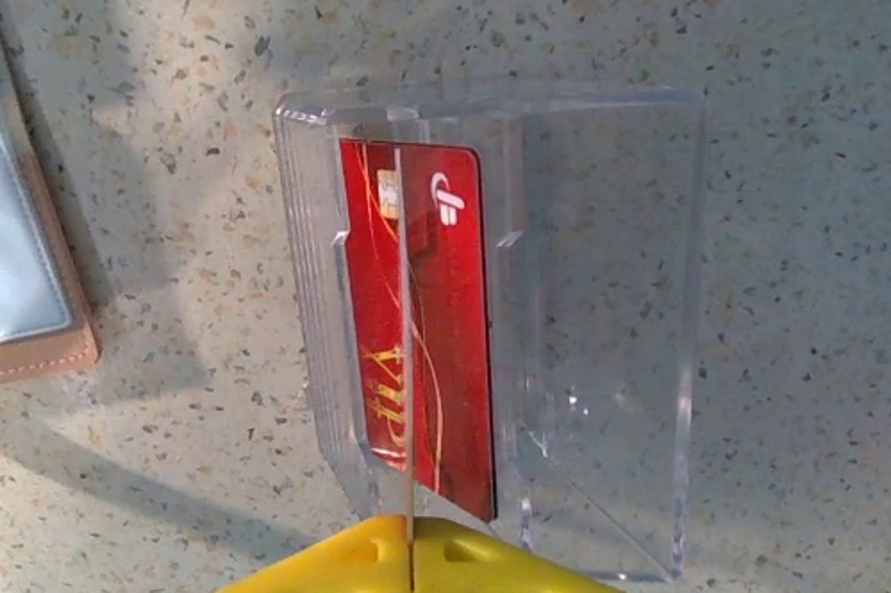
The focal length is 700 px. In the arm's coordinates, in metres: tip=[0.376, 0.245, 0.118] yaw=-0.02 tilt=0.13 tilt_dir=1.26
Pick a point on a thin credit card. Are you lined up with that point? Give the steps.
Thin credit card: pixel (409, 395)
Where the gripper would land: (399, 343)
Offset right in the picture ≈ 0.002 m
Offset up in the picture ≈ -0.011 m
Picture right, in the arm's axes = (cos(yaw), sin(yaw)) = (cos(-0.02), sin(-0.02)) = (1.000, -0.020)
Picture up, in the arm's axes = (-sin(yaw), cos(yaw)) = (0.020, 1.000)
Move = offset right × picture right + offset up × picture up = 0.002 × (1.000, -0.020) + (-0.011) × (0.020, 1.000) = (0.002, -0.011) m
New position = tip + move = (0.376, 0.245) + (0.002, -0.011) = (0.378, 0.234) m
Distance to move = √(0.002² + (-0.011)²) = 0.011 m
Lined up (within 0.02 m)? 0.011 < 0.02, so yes
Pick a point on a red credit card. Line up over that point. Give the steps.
Red credit card: pixel (445, 322)
Where the gripper would land: (399, 343)
Offset right in the picture ≈ 0.010 m
Offset up in the picture ≈ 0.008 m
Picture right, in the arm's axes = (cos(yaw), sin(yaw)) = (cos(-0.02), sin(-0.02)) = (1.000, -0.020)
Picture up, in the arm's axes = (-sin(yaw), cos(yaw)) = (0.020, 1.000)
Move = offset right × picture right + offset up × picture up = 0.010 × (1.000, -0.020) + 0.008 × (0.020, 1.000) = (0.010, 0.008) m
New position = tip + move = (0.376, 0.245) + (0.010, 0.008) = (0.386, 0.253) m
Distance to move = √(0.010² + 0.008²) = 0.013 m
Lined up already (within 0.02 m)? 0.013 < 0.02, so yes
